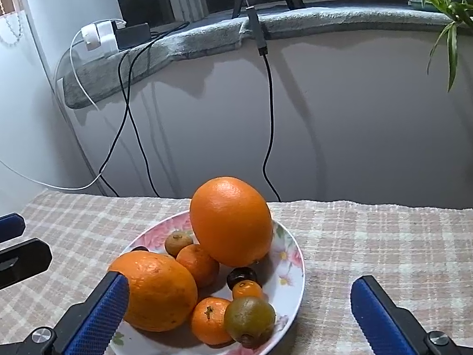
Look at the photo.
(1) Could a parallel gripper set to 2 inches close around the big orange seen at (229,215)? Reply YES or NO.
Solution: NO
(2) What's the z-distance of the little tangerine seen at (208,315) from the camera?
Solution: 7.4 inches
